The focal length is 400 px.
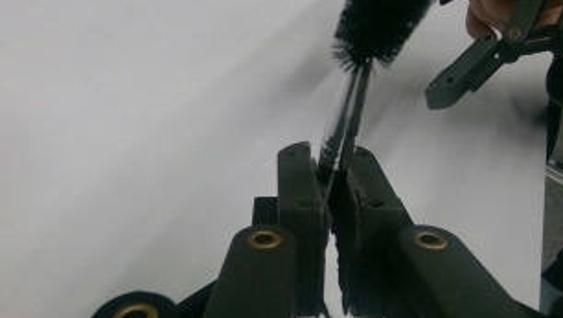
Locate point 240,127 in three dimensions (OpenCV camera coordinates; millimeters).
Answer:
(-27, -20, 258)

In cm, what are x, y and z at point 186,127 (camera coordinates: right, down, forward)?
(-5.9, -1.9, 24.8)

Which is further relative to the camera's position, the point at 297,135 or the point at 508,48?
the point at 297,135

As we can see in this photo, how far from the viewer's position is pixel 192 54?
0.952 feet

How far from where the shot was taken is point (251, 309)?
0.187 feet

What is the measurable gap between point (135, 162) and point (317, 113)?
0.127 m

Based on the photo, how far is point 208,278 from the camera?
0.638ft

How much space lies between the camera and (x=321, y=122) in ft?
0.913

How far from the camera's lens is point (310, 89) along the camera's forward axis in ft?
0.974

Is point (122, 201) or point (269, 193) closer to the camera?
point (122, 201)

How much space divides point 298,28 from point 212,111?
0.128m

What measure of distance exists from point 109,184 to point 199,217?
0.051m

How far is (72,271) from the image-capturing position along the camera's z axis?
0.182 m

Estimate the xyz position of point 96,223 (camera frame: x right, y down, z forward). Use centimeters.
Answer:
(-9.1, 3.2, 19.9)

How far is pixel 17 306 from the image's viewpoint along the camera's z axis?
6.67 inches

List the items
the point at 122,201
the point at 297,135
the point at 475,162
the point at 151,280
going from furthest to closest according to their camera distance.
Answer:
the point at 475,162, the point at 297,135, the point at 122,201, the point at 151,280

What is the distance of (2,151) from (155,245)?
9.7 centimetres

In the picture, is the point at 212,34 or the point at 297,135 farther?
the point at 212,34

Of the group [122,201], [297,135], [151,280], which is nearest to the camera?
[151,280]

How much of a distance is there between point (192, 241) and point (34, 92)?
0.134 m

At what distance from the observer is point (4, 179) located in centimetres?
20.1

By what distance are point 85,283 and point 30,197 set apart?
0.055 metres

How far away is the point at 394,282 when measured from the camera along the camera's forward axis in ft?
0.246
